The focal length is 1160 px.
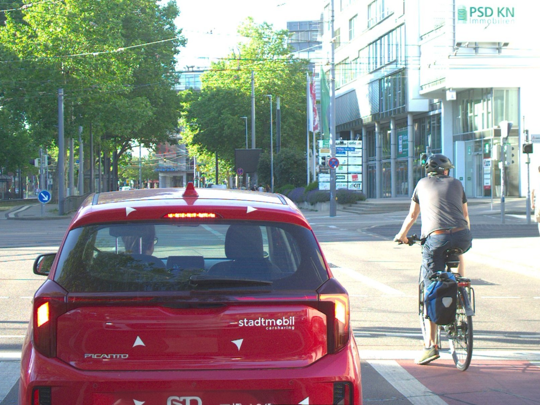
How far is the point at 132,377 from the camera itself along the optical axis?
5085 millimetres

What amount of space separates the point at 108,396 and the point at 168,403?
0.26 m

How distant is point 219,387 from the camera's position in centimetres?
506

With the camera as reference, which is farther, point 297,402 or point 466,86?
point 466,86

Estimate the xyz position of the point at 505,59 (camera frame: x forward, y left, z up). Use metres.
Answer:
(66.79, -13.59, 8.16)

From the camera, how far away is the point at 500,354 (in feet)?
35.2

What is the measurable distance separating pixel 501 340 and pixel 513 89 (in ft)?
188

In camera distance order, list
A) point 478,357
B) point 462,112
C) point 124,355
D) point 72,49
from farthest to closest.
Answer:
1. point 462,112
2. point 72,49
3. point 478,357
4. point 124,355

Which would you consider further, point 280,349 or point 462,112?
point 462,112

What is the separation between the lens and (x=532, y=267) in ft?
69.2

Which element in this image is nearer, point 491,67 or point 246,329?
point 246,329

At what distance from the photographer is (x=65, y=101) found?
64.4 metres

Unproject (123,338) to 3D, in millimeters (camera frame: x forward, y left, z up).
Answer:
(5060, 643, -593)

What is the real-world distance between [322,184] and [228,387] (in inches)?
2684

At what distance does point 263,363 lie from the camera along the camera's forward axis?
5.15 meters

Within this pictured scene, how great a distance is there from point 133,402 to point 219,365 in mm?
407

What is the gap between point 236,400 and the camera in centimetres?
509

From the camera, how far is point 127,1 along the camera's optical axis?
66304mm

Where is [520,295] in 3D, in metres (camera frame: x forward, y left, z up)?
(16.36, -3.53, -1.31)

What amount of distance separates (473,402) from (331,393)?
3.40 m

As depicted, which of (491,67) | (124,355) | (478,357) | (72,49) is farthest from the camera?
(491,67)

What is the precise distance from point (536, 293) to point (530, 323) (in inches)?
149

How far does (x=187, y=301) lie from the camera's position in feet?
16.9
